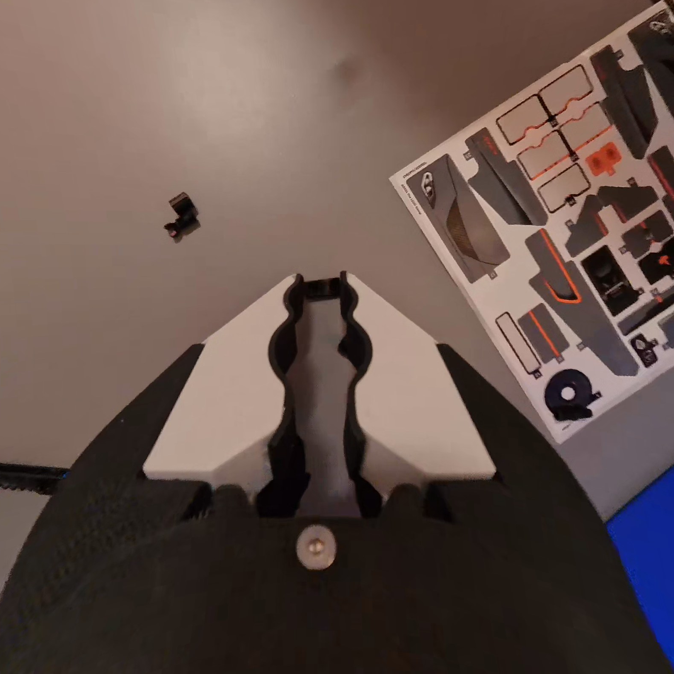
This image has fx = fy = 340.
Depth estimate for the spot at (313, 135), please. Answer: About 6 in.
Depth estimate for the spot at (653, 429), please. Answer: About 7 in.
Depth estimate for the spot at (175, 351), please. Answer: About 6 in.
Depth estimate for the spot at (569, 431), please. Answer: About 7 in.
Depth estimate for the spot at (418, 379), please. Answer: About 3 in.
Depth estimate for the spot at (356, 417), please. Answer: About 3 in.
